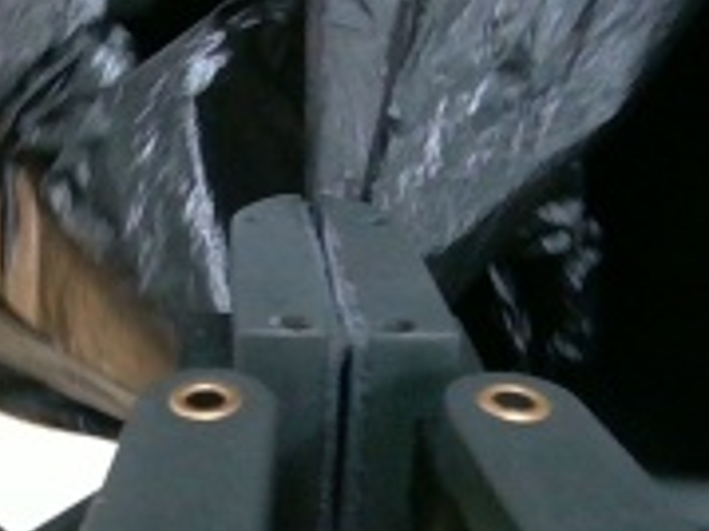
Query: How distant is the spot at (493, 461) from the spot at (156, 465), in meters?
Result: 0.028 meters
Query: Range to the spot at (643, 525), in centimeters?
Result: 6.5 centimeters
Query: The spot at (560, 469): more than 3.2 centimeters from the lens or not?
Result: yes
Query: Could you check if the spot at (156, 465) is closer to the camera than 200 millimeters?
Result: yes
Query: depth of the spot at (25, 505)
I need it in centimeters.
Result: 36.9 centimeters
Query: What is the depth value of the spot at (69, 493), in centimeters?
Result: 37.5 centimeters
